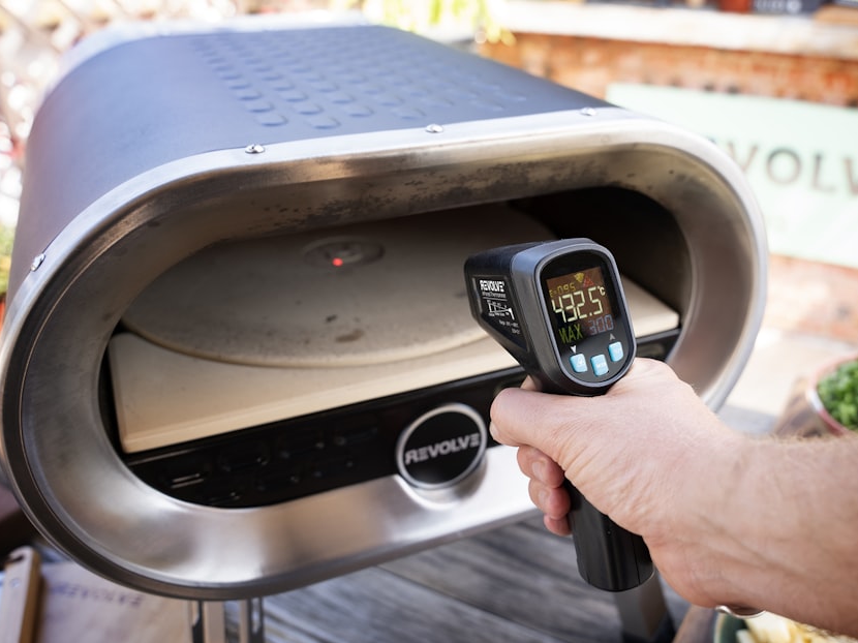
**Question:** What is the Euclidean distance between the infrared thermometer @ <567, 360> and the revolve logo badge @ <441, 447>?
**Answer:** Roughly 166 millimeters

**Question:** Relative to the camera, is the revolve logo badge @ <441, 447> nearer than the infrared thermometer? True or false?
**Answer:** False

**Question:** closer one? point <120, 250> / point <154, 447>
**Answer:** Point <120, 250>

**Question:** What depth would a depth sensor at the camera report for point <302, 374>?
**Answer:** Roughly 586 millimeters

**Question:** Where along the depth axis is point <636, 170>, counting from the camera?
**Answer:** Roughly 561 millimeters

